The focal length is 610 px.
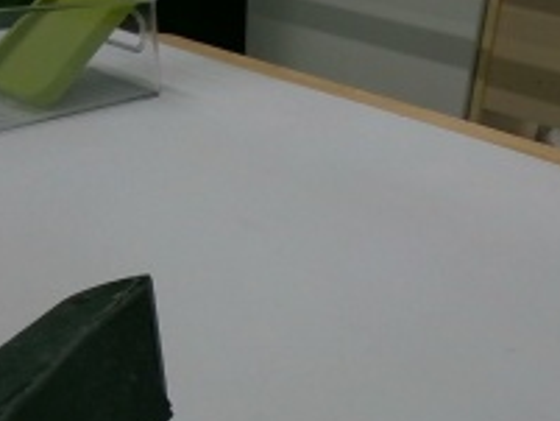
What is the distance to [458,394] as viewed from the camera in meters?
0.215

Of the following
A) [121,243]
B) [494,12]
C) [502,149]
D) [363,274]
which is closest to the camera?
[363,274]

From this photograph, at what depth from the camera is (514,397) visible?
0.213 metres

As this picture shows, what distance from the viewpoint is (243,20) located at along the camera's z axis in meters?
1.732

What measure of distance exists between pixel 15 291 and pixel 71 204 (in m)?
0.079

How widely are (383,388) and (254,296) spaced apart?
0.077 meters

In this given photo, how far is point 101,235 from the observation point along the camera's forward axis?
316mm

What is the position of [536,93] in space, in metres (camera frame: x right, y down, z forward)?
(0.637, -0.295, 1.445)

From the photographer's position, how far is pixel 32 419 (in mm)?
67

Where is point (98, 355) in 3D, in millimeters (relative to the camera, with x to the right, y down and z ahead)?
(-22, 18, 80)

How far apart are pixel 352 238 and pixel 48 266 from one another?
0.469 feet

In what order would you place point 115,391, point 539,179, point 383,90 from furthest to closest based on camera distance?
point 383,90
point 539,179
point 115,391

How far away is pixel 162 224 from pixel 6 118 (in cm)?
17.7

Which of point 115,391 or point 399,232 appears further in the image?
point 399,232

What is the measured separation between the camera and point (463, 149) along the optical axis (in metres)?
0.436

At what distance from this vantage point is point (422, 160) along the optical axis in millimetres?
416

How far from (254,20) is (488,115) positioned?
0.784m

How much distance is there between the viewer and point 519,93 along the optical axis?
147.5 centimetres

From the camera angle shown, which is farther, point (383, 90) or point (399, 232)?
point (383, 90)

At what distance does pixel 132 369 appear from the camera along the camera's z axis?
8.8 centimetres

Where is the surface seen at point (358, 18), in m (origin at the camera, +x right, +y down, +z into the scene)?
(0.218, -0.522, 1.679)

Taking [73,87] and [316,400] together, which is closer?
[316,400]

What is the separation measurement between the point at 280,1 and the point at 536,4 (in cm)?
76.4
